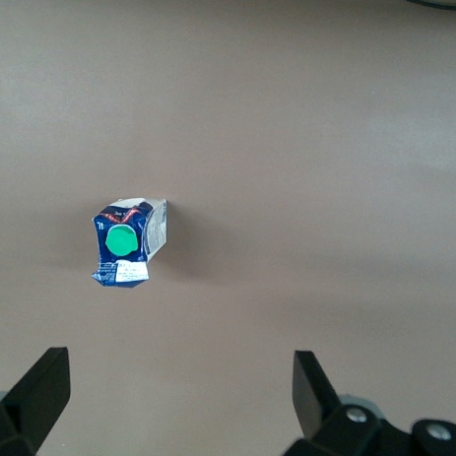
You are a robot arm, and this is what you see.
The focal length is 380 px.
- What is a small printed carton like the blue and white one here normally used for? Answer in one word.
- Packaging
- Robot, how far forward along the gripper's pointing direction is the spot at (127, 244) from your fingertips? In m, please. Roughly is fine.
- Measured along the approach axis, the fingertips are short of the spot at (127, 244) by 0.24 meters.
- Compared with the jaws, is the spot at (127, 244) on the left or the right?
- The spot at (127, 244) lies to the gripper's left.
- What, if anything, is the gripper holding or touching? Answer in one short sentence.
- The gripper isn't holding or touching anything.
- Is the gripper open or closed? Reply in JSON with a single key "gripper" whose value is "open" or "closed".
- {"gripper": "open"}
